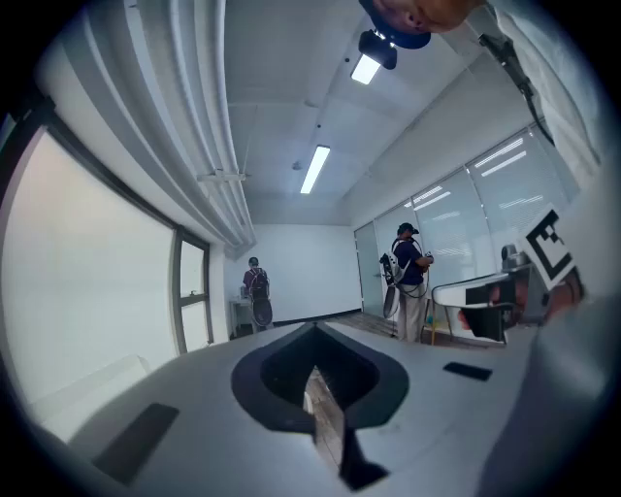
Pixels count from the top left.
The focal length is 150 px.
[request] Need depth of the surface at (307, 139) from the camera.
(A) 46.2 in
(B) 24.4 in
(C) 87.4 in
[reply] (C) 87.4 in
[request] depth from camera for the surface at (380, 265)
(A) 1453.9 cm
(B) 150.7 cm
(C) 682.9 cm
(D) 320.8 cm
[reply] (D) 320.8 cm
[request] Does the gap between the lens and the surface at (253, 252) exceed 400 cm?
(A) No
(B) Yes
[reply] (A) No
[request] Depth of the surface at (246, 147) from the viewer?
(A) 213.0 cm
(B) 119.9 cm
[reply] (A) 213.0 cm
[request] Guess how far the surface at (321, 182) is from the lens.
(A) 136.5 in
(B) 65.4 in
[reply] (A) 136.5 in
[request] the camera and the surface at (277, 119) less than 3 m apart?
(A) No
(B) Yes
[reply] (B) Yes
